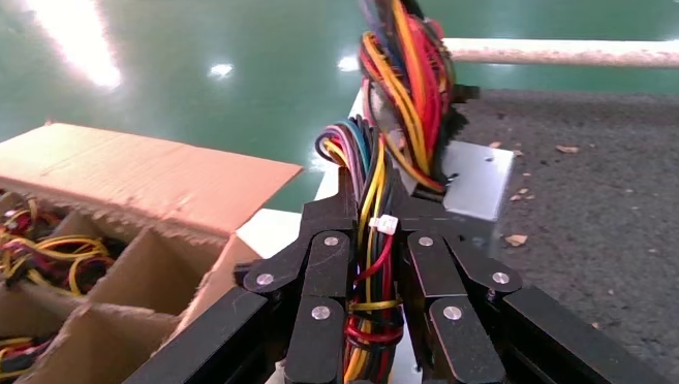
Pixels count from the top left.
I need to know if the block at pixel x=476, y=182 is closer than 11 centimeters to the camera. No
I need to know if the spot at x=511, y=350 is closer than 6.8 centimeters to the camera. No
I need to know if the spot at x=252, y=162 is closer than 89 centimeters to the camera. Yes
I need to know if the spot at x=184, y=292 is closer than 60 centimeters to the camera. Yes
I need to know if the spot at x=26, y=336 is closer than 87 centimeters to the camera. Yes
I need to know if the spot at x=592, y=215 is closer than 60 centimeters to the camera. Yes
